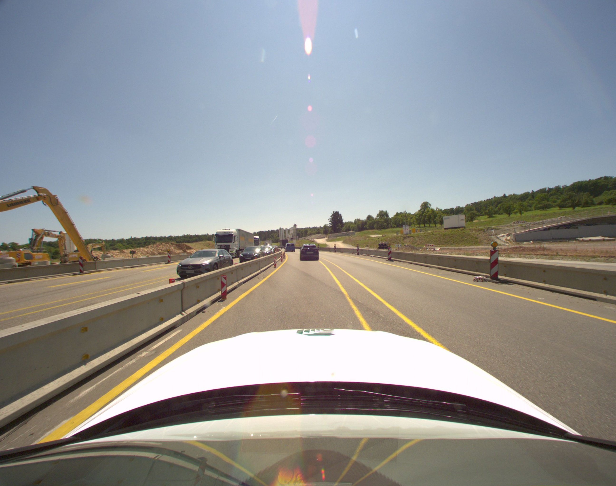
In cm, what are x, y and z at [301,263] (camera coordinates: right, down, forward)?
(-84, 174, 1852)

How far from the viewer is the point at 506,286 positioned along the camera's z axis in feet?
25.1

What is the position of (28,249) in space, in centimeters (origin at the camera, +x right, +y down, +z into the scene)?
(-3677, 105, 2989)

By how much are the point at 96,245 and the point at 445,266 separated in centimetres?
6713

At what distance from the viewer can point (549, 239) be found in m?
43.3

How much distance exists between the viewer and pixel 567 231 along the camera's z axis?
4290 centimetres

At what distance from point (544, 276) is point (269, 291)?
28.3ft

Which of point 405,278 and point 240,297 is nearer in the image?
point 240,297

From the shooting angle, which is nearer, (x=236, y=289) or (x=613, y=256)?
(x=236, y=289)

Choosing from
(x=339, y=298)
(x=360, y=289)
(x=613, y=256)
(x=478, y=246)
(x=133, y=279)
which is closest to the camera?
(x=339, y=298)

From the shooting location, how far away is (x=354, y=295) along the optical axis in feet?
22.1

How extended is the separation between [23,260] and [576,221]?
283 feet

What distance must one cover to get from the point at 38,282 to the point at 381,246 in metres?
54.6

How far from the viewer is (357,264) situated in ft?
56.0

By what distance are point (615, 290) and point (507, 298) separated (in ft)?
6.85

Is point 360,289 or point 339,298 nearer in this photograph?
point 339,298

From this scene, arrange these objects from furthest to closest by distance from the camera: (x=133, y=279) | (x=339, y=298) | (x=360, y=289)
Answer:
(x=133, y=279)
(x=360, y=289)
(x=339, y=298)

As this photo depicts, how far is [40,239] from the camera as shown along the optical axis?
31970 millimetres

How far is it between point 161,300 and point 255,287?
14.1 feet

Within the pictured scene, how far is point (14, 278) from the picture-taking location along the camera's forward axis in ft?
41.0

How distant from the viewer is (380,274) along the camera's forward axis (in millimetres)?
11193

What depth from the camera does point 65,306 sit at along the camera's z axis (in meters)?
6.52

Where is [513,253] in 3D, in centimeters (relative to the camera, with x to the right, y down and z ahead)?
(2317, 136, 2655)
